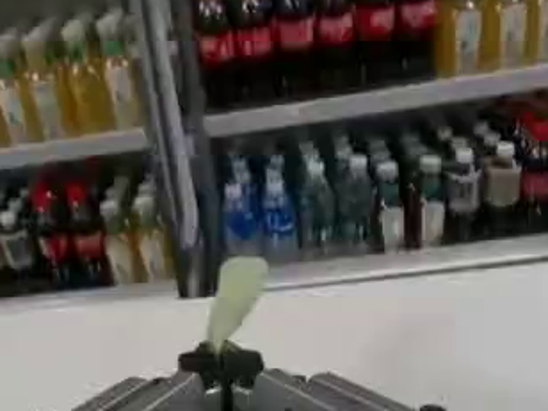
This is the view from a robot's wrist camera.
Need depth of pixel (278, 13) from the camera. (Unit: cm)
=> 107.6
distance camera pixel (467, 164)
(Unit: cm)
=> 115.4
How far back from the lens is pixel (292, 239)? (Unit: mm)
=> 1200
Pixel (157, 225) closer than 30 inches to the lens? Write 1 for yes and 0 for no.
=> 0
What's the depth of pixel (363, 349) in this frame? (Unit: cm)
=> 36.7
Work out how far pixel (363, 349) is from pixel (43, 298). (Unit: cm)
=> 100.0
